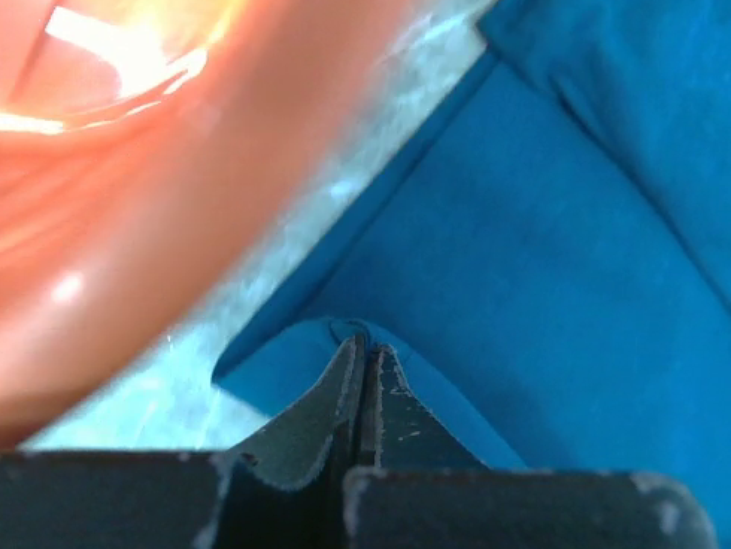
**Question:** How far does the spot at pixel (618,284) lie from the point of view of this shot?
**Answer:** Somewhere near 9.3 in.

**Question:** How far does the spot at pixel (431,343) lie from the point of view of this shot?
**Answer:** Somewhere near 9.0 in.

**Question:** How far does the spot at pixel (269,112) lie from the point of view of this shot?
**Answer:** Somewhere near 7.9 in.

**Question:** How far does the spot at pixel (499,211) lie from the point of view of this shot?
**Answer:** Somewhere near 8.6 in.

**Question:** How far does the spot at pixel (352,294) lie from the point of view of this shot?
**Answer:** Somewhere near 8.6 in.

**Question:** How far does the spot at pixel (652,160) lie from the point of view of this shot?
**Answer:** Somewhere near 8.6 in.

